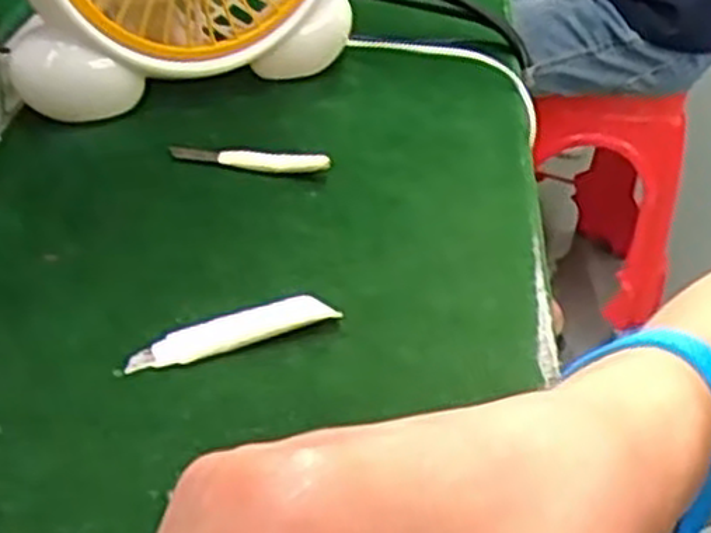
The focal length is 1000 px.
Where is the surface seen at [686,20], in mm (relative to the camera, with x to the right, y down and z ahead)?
(432, -321, 1312)

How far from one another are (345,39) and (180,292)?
0.912 feet

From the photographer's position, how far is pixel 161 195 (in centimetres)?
51.5

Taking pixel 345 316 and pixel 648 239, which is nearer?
pixel 345 316

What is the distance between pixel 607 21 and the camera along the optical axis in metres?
1.358

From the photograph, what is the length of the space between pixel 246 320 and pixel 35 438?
0.323 ft

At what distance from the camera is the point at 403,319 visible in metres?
0.450

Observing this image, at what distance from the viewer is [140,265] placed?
467 millimetres

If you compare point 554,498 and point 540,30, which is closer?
point 554,498

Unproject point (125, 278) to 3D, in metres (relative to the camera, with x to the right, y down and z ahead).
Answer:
(-0.105, 0.005, 0.458)

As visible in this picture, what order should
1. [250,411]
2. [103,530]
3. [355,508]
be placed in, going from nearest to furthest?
[355,508]
[103,530]
[250,411]

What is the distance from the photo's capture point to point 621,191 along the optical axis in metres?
1.840

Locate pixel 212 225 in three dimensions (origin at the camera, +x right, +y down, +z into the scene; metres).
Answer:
(-0.071, -0.021, 0.498)

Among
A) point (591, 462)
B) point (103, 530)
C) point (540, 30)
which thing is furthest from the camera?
point (540, 30)

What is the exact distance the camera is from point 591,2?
53.71 inches

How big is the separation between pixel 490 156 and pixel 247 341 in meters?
0.219

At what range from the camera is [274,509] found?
15.3cm

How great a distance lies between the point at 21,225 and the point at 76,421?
5.22 inches

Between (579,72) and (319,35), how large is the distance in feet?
2.574

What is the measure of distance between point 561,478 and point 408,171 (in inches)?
15.39

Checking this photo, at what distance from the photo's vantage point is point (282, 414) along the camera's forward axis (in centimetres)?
39.3

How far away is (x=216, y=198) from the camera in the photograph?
1.697 feet

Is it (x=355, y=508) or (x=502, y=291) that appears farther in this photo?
(x=502, y=291)
